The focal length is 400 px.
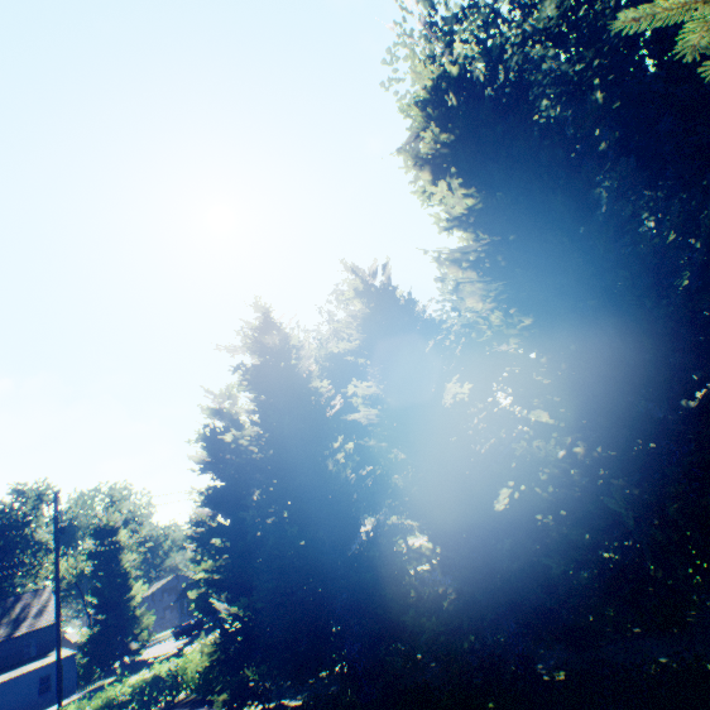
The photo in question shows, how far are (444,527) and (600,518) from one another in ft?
15.8

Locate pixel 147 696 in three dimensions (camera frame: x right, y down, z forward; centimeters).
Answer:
(-1063, 1747, 2186)

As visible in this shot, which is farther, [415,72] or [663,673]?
[415,72]

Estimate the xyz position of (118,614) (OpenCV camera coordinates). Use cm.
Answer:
(-2395, 2619, 4290)

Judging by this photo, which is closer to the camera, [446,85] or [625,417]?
[625,417]

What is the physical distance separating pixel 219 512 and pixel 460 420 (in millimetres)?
11092

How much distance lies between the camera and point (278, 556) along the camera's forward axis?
539 inches

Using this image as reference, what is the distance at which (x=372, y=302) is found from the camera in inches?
529

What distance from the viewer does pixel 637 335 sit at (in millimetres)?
6830

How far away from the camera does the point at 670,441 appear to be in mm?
8072

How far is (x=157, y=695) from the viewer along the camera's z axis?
70.9ft

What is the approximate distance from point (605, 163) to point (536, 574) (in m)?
10.2

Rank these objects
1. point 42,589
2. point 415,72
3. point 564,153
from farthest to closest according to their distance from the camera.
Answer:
point 42,589, point 415,72, point 564,153

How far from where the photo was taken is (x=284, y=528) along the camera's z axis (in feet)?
44.0

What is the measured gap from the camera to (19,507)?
60.1 metres

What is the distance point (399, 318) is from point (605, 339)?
19.2 feet

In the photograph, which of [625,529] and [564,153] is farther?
[564,153]

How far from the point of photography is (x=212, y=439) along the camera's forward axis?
17740mm

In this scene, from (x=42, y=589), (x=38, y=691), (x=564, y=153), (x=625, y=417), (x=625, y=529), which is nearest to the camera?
(x=625, y=529)

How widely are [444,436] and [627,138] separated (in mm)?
13995

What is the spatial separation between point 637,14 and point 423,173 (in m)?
8.37

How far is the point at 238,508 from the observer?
16919 mm

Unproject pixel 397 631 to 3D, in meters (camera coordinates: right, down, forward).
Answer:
(1.30, 8.30, 12.58)
